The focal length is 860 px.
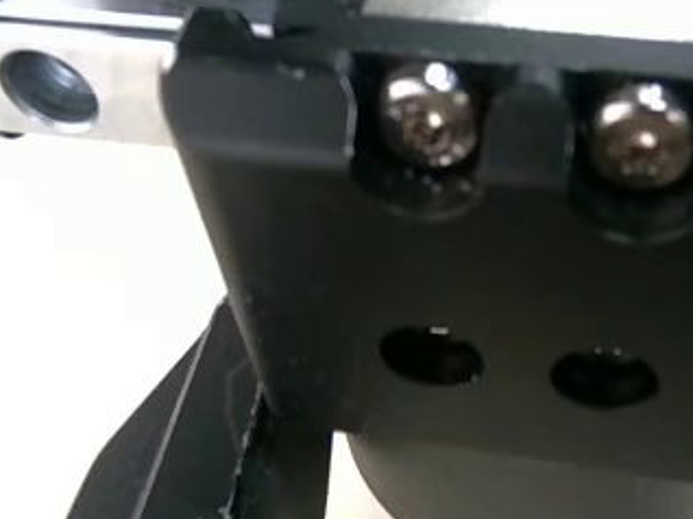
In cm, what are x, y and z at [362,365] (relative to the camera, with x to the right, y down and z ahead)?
(0.1, 0.7, 6.0)

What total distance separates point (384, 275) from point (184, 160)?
0.014 metres

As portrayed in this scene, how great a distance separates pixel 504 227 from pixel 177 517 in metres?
0.030

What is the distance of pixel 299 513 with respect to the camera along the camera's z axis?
0.073m

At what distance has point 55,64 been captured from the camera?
0.067 m

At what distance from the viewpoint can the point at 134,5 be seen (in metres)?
0.062

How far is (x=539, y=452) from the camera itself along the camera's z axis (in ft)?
0.209

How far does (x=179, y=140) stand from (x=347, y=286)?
0.014 meters

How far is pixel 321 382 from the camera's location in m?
0.063

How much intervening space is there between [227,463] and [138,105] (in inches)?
1.03

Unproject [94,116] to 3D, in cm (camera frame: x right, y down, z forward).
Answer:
(-1.8, -1.1, 6.6)

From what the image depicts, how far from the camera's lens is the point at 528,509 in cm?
8.3

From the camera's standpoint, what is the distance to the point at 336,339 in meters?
0.059

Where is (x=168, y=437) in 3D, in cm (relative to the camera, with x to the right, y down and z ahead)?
(-1.3, 1.3, 6.7)

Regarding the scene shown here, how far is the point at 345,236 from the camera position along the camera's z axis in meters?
0.052

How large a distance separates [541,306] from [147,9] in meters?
0.034

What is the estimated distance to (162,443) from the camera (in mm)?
67
